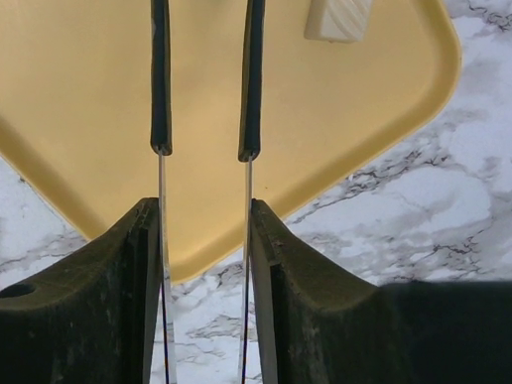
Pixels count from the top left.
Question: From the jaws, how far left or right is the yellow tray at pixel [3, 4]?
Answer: left 3.7 in

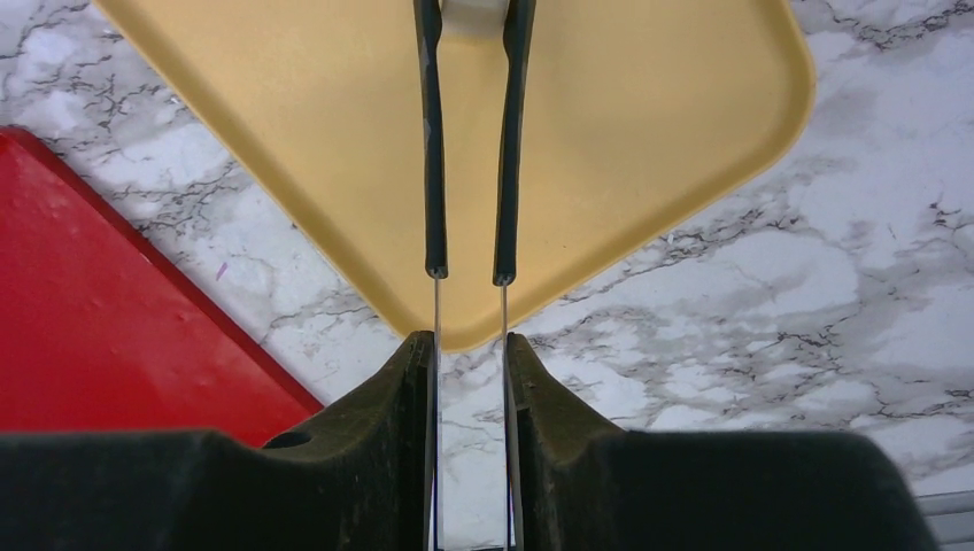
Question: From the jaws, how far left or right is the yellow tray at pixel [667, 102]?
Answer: right 3.3 in

